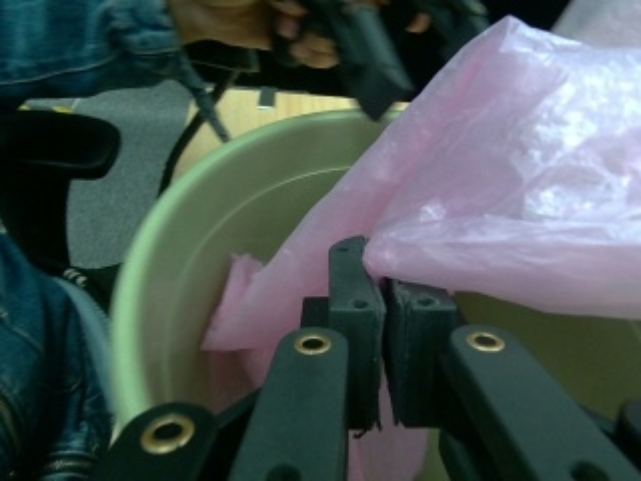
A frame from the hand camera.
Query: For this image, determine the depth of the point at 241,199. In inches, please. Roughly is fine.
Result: That's 8 inches.
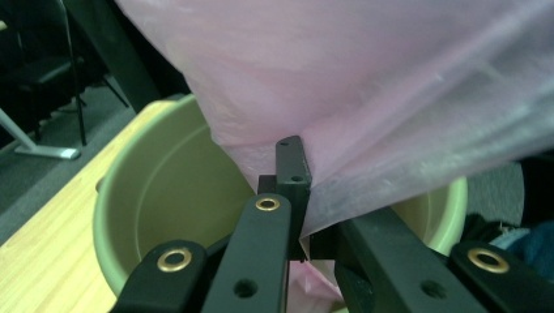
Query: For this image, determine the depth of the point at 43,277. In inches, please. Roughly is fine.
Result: That's 14 inches.
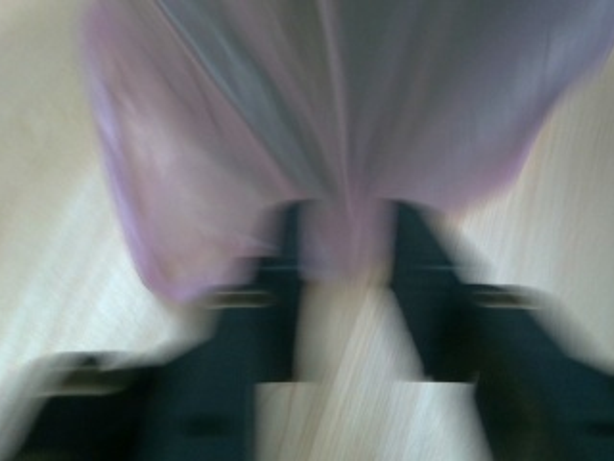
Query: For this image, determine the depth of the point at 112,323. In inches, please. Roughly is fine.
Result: That's 6 inches.
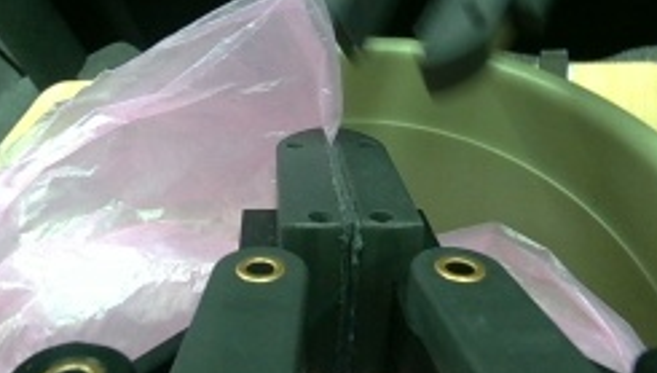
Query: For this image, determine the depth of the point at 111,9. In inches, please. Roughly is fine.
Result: That's 57 inches.
